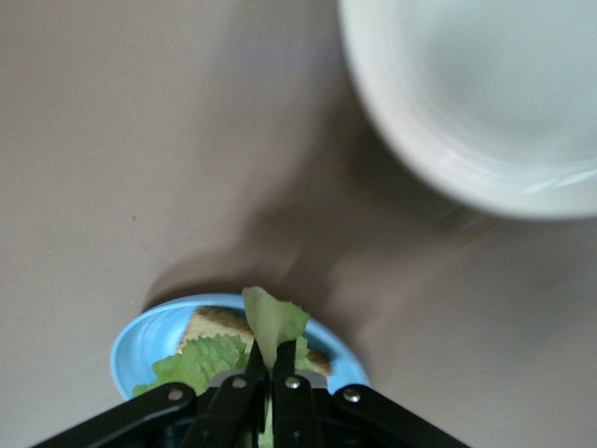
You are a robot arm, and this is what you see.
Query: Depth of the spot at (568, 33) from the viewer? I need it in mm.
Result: Approx. 144 mm
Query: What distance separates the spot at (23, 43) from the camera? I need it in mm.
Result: Approx. 179 mm
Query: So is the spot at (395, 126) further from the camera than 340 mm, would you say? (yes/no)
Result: No
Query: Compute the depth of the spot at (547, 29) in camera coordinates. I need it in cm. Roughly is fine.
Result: Approx. 14 cm
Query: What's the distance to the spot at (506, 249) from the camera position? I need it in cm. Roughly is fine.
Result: Approx. 21 cm
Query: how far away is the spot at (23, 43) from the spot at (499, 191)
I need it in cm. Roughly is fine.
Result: Approx. 24 cm
